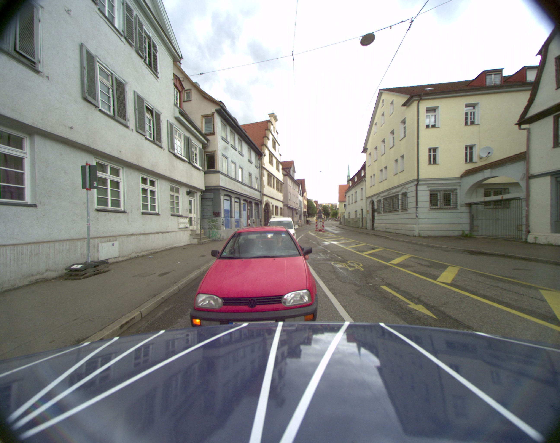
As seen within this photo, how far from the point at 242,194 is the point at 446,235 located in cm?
1698

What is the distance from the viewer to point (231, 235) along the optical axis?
15.6 meters

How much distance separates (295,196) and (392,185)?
86.9 feet

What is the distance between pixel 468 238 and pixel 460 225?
3.94ft

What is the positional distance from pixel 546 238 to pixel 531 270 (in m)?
6.31

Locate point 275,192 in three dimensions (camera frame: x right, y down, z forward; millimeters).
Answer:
(-893, -4556, 29071)

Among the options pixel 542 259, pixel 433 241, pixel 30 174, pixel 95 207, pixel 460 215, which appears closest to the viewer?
pixel 30 174

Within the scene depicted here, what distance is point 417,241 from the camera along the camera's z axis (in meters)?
13.9

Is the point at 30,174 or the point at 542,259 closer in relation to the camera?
the point at 30,174

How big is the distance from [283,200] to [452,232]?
77.5 ft

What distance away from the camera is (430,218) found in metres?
15.4

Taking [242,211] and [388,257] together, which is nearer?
[388,257]

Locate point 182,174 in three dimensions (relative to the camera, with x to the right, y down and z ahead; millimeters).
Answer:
(-5478, -2705, 10906)

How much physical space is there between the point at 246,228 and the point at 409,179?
1477 centimetres

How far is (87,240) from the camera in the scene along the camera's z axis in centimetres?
583

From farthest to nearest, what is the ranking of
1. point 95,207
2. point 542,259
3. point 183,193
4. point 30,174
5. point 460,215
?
point 460,215 → point 183,193 → point 542,259 → point 95,207 → point 30,174

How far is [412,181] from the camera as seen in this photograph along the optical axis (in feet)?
51.9

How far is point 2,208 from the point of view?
4.18m

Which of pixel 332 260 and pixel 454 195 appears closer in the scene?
pixel 332 260

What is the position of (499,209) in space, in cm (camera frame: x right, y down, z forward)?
(1638, -109, 1474)

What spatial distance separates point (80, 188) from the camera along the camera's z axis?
5.19 metres

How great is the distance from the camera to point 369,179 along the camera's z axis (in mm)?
25782

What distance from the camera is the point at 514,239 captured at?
1184cm
